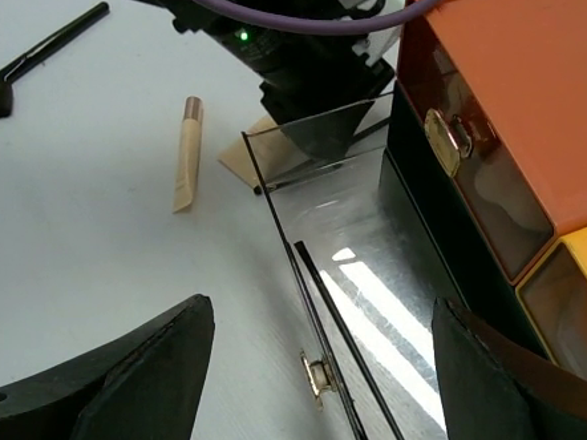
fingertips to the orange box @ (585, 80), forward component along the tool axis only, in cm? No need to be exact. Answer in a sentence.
Moving straight along its axis, the tool tip reaches the level of the orange box @ (585, 80) after 16cm.
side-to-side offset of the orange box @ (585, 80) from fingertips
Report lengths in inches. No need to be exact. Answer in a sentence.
With respect to the gripper tips, the lateral displacement of the orange box @ (585, 80) is 5in to the right.
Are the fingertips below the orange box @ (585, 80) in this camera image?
Yes.
